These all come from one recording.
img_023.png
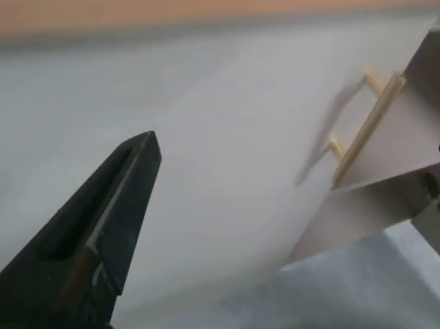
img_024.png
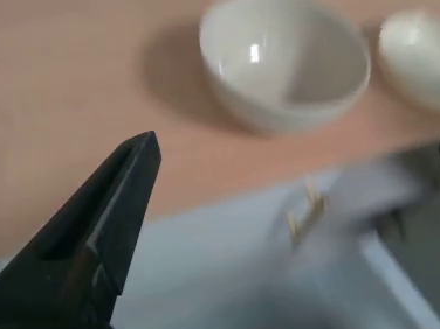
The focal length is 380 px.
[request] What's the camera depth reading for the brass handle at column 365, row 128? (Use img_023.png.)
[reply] I'd estimate 0.293 meters.
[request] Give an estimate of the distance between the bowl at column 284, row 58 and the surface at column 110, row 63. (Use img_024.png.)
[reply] Estimated: 0.147 meters.
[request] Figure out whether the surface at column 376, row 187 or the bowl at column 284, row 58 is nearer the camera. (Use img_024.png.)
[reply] The bowl at column 284, row 58 is nearer.
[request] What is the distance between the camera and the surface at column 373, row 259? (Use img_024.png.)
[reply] That's 1.051 meters.
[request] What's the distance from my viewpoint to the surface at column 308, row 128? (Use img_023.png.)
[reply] The surface at column 308, row 128 sits about 0.302 meters away.
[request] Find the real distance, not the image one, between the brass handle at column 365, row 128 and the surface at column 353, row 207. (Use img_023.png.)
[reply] Around 0.549 meters.
